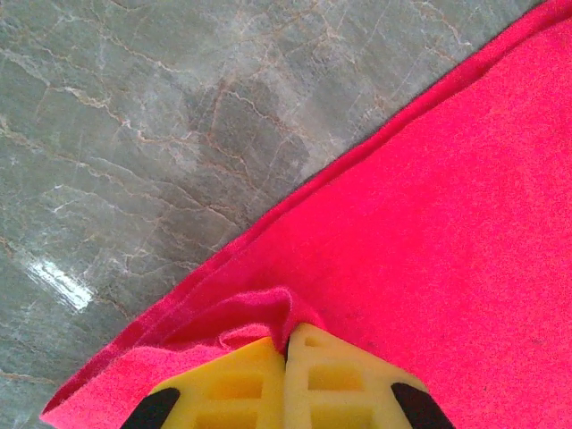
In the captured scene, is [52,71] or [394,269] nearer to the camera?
[52,71]

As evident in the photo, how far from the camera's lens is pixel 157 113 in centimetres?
11.9

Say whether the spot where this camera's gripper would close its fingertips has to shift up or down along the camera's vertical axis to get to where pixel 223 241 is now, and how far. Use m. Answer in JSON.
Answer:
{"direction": "up", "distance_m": 0.025}

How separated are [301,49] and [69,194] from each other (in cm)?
9.5

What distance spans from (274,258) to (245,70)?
6.9 centimetres

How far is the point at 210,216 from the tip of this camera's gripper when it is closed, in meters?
0.06

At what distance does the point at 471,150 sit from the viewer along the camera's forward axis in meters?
0.14

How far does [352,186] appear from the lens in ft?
0.44

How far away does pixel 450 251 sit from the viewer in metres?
0.15

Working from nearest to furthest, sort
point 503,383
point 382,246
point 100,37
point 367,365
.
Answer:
point 367,365, point 100,37, point 382,246, point 503,383

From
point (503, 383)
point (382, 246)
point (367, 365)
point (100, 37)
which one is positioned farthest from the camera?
point (503, 383)

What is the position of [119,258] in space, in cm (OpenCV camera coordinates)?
(-6.1, 1.6, 13.0)

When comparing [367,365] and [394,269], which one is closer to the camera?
[367,365]

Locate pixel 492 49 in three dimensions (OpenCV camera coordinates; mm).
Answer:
(78, -61, 128)

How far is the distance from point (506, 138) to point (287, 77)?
3.53 inches

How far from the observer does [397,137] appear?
131 mm

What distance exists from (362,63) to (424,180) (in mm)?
50

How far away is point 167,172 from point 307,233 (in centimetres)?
5.6

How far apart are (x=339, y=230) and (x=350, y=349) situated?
6.4 centimetres

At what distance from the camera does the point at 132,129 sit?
120 mm

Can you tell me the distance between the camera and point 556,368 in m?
0.17

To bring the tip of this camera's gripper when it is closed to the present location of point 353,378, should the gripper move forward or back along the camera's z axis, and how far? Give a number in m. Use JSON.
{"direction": "back", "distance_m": 0.024}

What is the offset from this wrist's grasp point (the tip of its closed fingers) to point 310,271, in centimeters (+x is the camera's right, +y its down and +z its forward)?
(1.0, -1.3, 4.5)

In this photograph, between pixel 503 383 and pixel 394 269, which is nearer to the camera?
pixel 394 269

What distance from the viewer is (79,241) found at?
12.7 centimetres

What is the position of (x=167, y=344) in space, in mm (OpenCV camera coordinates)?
(-43, 49, 133)

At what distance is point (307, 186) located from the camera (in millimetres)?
132
